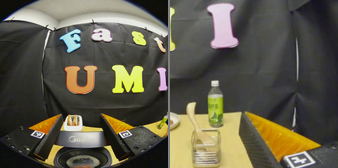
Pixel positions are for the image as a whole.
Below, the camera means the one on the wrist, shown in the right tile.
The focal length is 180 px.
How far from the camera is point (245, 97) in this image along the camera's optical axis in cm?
102.5

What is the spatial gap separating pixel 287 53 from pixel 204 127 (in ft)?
2.157

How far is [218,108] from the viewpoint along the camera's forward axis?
67.4 centimetres

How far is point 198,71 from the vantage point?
92.8 cm

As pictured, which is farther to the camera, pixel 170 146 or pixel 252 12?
pixel 252 12

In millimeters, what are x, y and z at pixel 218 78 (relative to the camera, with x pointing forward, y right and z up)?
(972, -197, 33)

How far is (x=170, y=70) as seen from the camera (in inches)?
34.54

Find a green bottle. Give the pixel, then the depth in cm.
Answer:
(215, 104), 66.7 cm

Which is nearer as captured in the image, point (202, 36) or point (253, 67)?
point (202, 36)

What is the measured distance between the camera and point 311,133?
3.246ft

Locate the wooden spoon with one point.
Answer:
(194, 119)

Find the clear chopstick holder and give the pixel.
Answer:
[205,149]

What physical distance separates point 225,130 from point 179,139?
179mm

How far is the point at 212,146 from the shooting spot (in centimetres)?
39.7

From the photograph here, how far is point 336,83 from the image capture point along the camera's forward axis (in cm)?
79.9

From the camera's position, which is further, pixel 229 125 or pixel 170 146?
pixel 229 125

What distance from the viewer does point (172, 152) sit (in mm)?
457

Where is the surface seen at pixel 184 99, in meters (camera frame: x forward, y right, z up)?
(0.944, -0.384, -0.107)

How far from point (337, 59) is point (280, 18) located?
1.476 feet

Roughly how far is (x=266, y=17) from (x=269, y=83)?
433 millimetres
